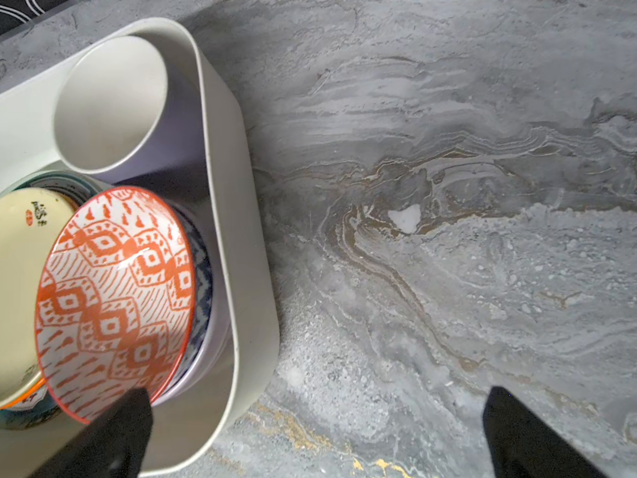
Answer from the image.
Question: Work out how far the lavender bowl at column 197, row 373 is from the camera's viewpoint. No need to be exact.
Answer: Looking through the camera, the lavender bowl at column 197, row 373 is about 198 mm away.

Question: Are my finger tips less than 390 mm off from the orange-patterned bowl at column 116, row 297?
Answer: Yes

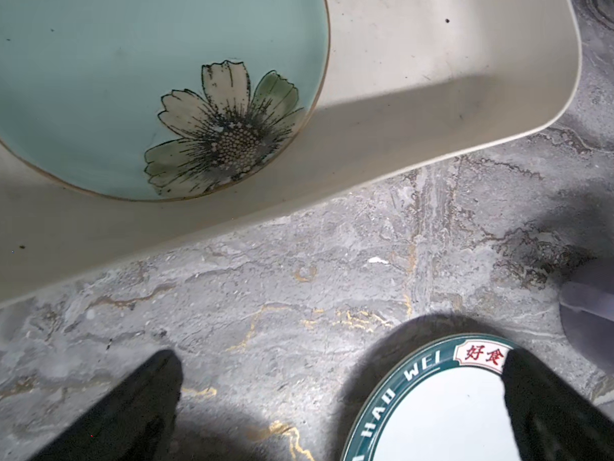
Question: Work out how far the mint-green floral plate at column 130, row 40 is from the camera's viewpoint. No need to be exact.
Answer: Looking through the camera, the mint-green floral plate at column 130, row 40 is about 205 mm away.

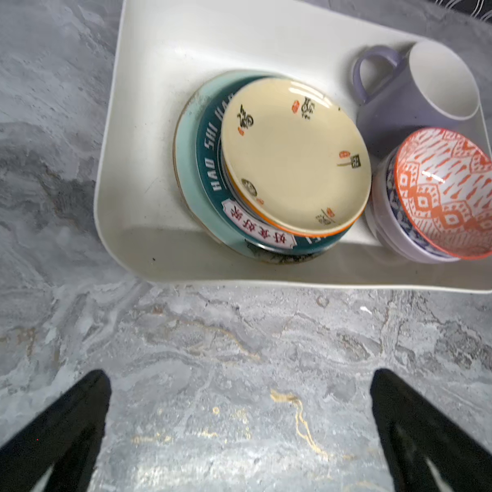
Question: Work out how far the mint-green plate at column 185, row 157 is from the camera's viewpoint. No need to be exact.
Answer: Looking through the camera, the mint-green plate at column 185, row 157 is about 252 mm away.

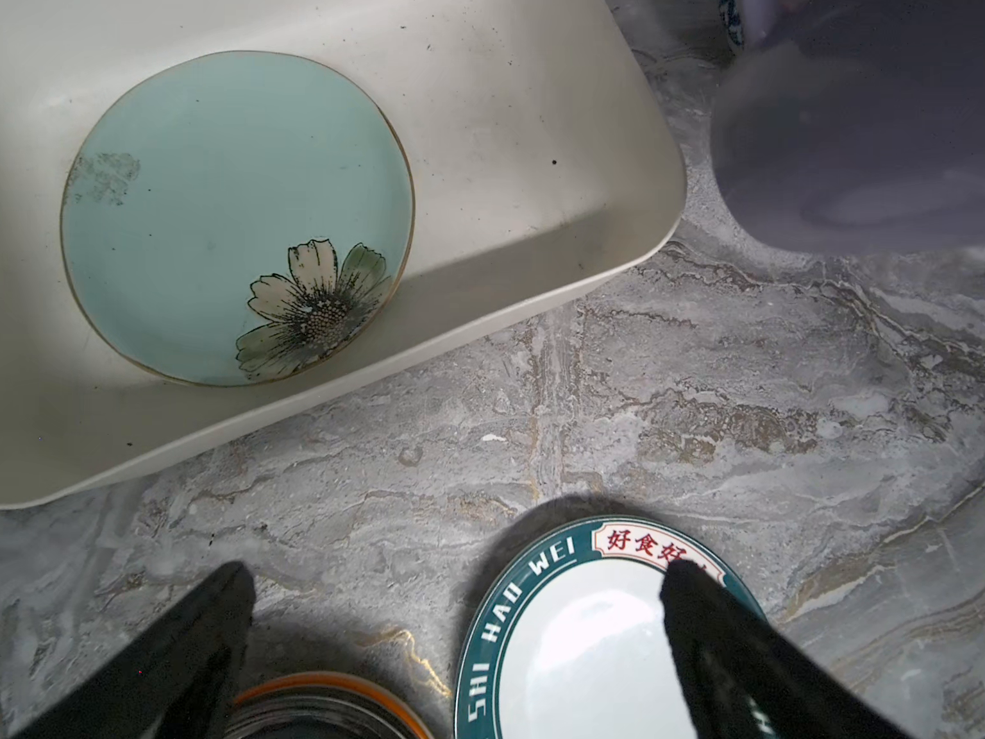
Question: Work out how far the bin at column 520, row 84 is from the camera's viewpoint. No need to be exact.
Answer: Looking through the camera, the bin is about 305 mm away.

